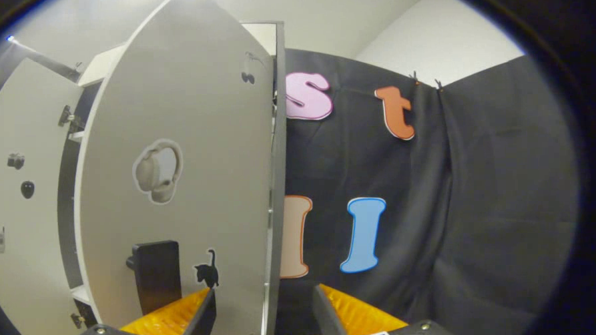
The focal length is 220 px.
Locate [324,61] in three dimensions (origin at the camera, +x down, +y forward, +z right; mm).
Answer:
(-507, 796, 131)

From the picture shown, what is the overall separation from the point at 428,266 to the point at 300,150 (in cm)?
80.8

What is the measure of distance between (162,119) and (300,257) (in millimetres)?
653

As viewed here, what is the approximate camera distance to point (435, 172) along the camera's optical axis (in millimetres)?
792

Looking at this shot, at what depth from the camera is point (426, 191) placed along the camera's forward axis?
2.556ft

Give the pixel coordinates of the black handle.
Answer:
(155, 276)

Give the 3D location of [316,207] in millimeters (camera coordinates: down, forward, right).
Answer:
(147, 684, 61)

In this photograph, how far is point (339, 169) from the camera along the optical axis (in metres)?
0.722

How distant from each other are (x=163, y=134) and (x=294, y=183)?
0.559 metres

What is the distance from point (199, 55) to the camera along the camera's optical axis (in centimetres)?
17.2

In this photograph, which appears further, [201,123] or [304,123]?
[304,123]

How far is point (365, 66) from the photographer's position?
0.837 m

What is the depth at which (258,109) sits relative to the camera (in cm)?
29.2

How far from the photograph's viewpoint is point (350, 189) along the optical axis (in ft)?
2.366

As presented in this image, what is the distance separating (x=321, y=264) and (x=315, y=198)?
263 millimetres

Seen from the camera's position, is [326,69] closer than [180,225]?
No

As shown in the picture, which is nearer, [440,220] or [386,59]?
[440,220]

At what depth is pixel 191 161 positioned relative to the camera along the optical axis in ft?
0.531
